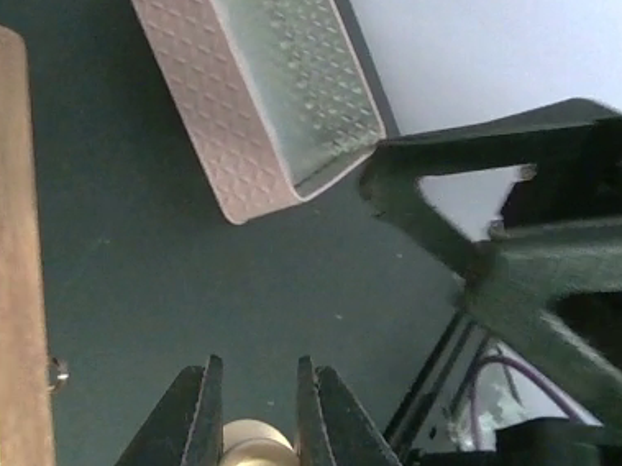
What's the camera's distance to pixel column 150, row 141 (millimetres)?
350
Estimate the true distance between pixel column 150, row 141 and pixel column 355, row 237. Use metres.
0.23
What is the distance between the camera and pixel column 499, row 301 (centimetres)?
12
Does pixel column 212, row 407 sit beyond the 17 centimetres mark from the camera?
no
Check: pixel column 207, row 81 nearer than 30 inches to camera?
yes
